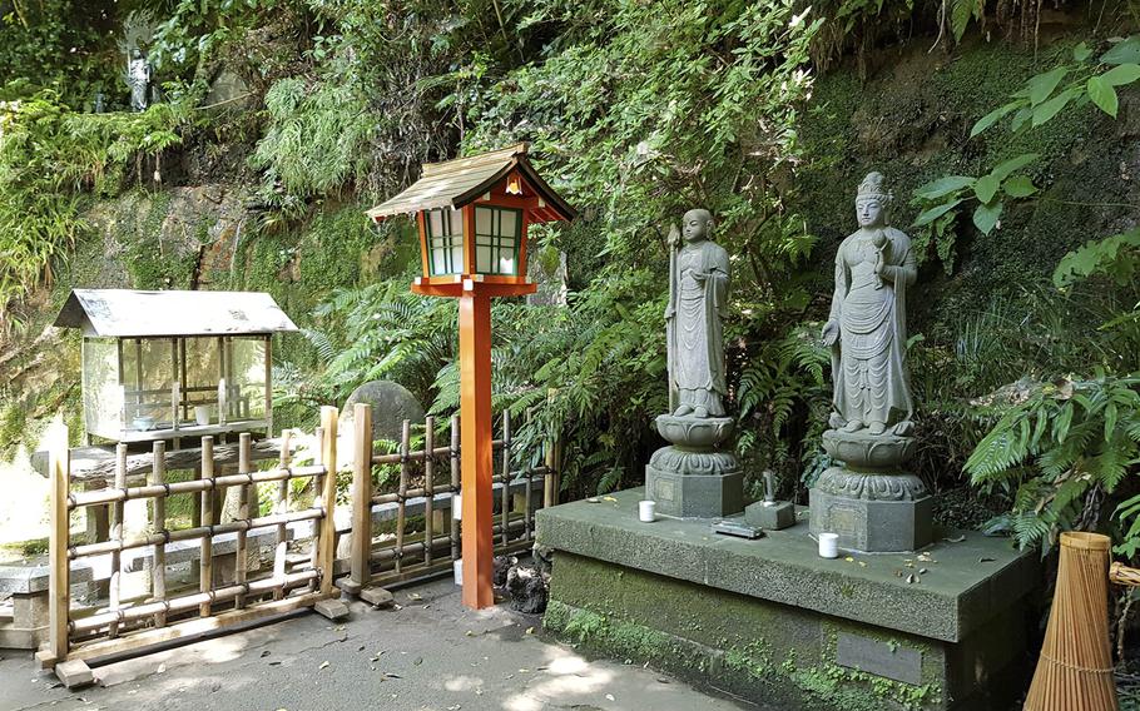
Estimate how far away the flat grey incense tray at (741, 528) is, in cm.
450.0
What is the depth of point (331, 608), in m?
5.246
